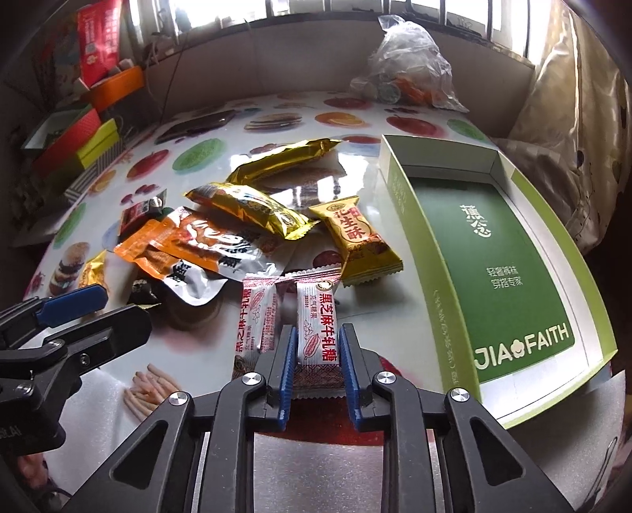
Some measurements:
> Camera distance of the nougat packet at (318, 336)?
roughly 4.5 inches
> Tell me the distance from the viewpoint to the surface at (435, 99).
roughly 13.1 inches
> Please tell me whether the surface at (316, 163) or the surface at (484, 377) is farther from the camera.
the surface at (316, 163)
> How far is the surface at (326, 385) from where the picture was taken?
roughly 4.1 inches
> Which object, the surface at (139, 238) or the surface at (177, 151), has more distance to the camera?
the surface at (177, 151)
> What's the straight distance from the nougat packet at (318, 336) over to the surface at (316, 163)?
roughly 7.6 inches
